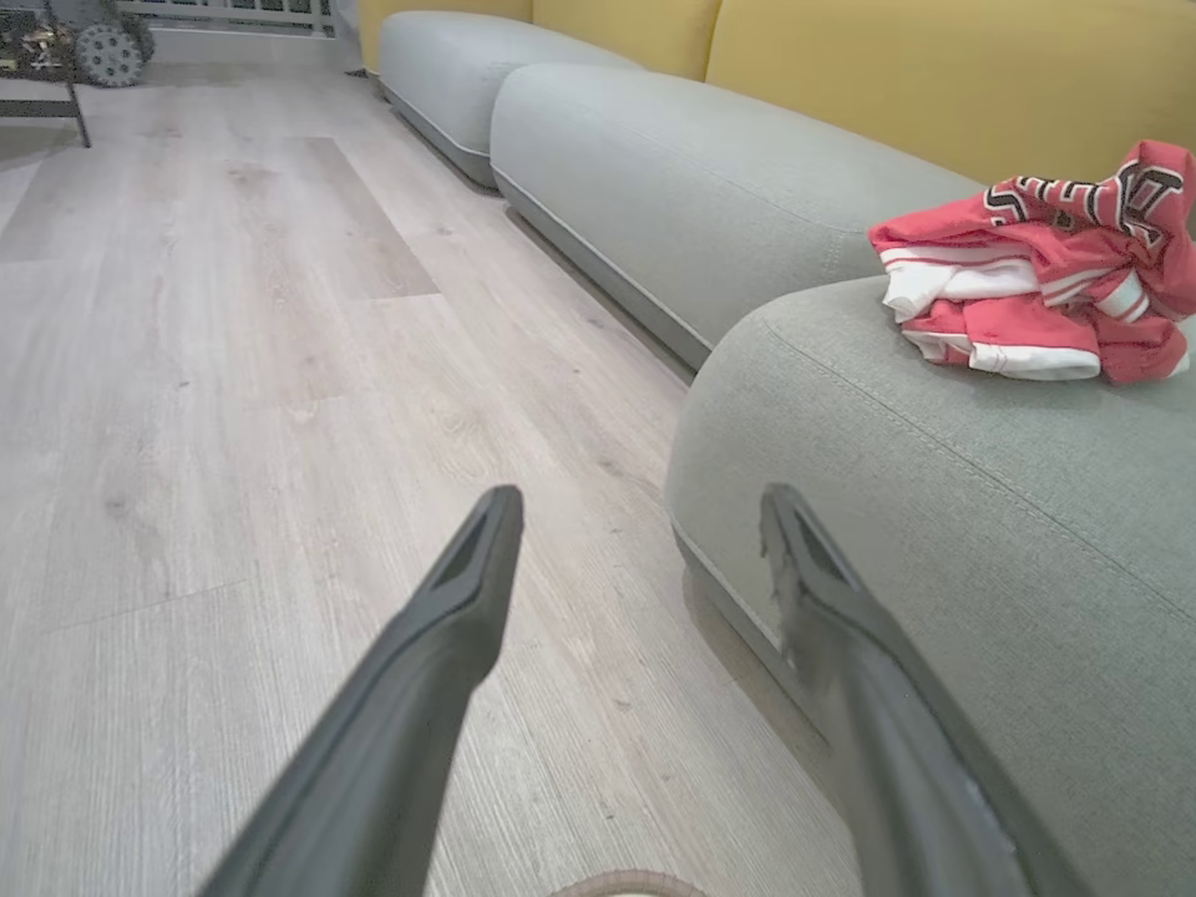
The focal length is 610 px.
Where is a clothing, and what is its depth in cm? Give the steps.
Pixel: (1049, 263)
Endpoints: (1028, 175), (1071, 379)
Span in the image = √((1071 - 1028)² + (379 - 175)²) = 208 px
True span ≈ 14.6 cm
Distance from the camera = focal length × true span / span in the image = 610 × 14.6 / 208 = 42.8 cm
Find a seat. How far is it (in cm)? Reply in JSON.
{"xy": [1110, 562], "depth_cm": 32.4}
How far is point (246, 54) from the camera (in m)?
2.87
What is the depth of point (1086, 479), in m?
0.35
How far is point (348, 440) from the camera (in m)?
0.82
